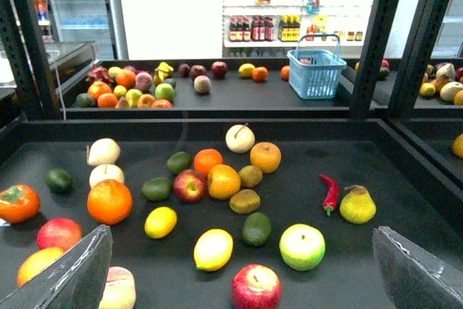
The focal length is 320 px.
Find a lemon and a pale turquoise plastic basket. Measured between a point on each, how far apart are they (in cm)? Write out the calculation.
Lemon: at (162, 219), depth ≈ 66.3 cm
Pale turquoise plastic basket: at (314, 81), depth ≈ 143.4 cm
Difference across the image ≈ 74.3 cm
Depth difference = 143.4 − 66.3 = 77.1 cm
Total distance = √(difference across the image² + depth difference²) = √(74.3² + 77.1²) = 107.1 cm
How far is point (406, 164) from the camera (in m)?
0.874
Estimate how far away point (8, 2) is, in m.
0.875
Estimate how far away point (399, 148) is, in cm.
91.4
